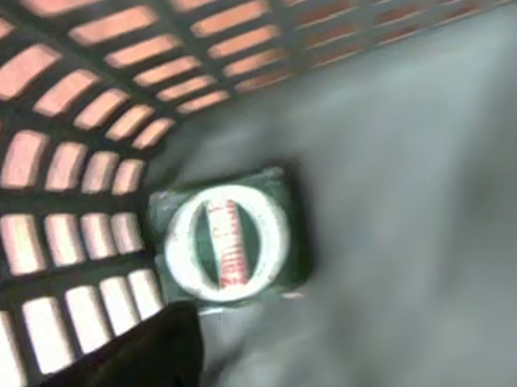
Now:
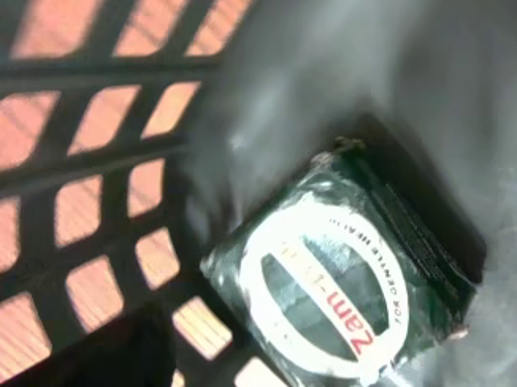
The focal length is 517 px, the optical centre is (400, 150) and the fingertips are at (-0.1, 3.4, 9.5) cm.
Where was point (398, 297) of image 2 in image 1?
[268, 261]
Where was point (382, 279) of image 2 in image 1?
[266, 248]
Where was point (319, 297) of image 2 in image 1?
[219, 245]
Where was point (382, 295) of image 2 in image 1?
[259, 257]
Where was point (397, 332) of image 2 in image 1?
[256, 281]
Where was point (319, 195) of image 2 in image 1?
[260, 187]
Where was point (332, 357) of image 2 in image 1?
[204, 284]
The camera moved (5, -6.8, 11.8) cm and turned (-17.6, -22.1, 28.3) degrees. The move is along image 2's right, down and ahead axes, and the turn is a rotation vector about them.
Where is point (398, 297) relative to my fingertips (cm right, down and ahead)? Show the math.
Same point in image 1: (268, 261)
Lens distortion: small
Corrected for the turn = (268, 261) rotated by (17.6, 22.1, -28.3) degrees = (493, 104)
Parallax in y = 104 - 297 = -193 px
Pixels from centre = 104 - 150 = -46 px
Depth = (focal length * move down - pixels from centre * move ahead) / parallax = (517 * (-6.8) - (-46) * 11.8) / (-193) = (-3515.6 - (-542.8)) / (-193) = -2972.8 / (-193) = 15.4 cm
Right of the camera = (x - centre x) * depth / focal length = (398 - 400) * 15.4 / 517 = -0.1 cm
Down from the camera = (y - centre y) * depth / focal length = (297 - 150) * 15.4 / 517 = 4.4 cm
Offset = (right, down, depth) - fingertips = (-0.1, 4.4, 15.4) - (-0.1, 3.4, 9.5) = (0.0, 1.0, 5.9) cm
Between the fingers? no
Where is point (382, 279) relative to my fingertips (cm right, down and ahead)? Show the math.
Same point in image 1: (266, 248)
Lens distortion: small
Corrected for the turn = (266, 248) rotated by (17.6, 22.1, -28.3) degrees = (485, 94)
Parallax in y = 94 - 279 = -185 px
Pixels from centre = 94 - 150 = -56 px
Depth = (focal length * move down - pixels from centre * move ahead) / parallax = (517 * (-6.8) - (-56) * 11.8) / (-185) = (-3515.6 - (-660.8)) / (-185) = -2854.8 / (-185) = 15.4 cm
Right of the camera = (x - centre x) * depth / focal length = (382 - 400) * 15.4 / 517 = -0.5 cm
Down from the camera = (y - centre y) * depth / focal length = (279 - 150) * 15.4 / 517 = 3.8 cm
Offset = (right, down, depth) - fingertips = (-0.5, 3.8, 15.4) - (-0.1, 3.4, 9.5) = (-0.4, 0.4, 5.9) cm
Between the fingers? no
